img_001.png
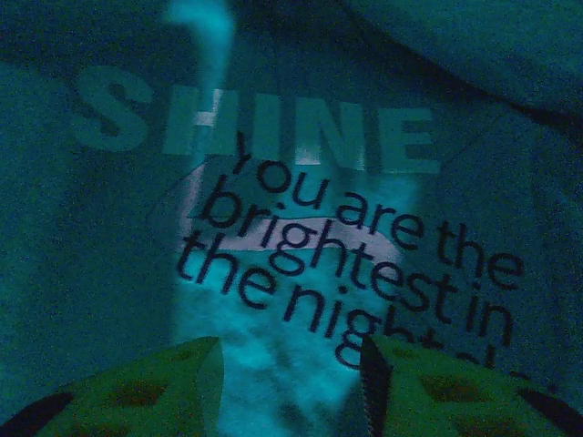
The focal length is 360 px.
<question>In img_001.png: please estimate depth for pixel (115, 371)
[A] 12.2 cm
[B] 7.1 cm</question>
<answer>[B] 7.1 cm</answer>
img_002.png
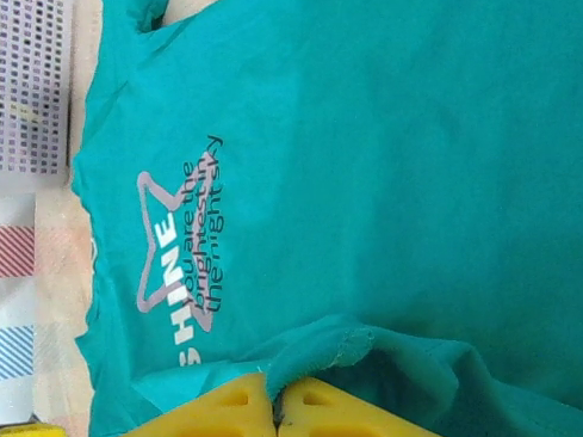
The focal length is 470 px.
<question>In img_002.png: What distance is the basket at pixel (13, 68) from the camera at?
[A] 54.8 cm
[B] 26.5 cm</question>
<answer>[A] 54.8 cm</answer>
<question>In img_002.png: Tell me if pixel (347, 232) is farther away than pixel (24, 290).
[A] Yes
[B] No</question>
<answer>[B] No</answer>
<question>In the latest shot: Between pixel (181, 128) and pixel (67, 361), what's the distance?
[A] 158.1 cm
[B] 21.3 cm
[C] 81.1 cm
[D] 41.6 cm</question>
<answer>[D] 41.6 cm</answer>
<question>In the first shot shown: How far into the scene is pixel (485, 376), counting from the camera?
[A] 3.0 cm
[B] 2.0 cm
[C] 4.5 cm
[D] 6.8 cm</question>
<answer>[D] 6.8 cm</answer>
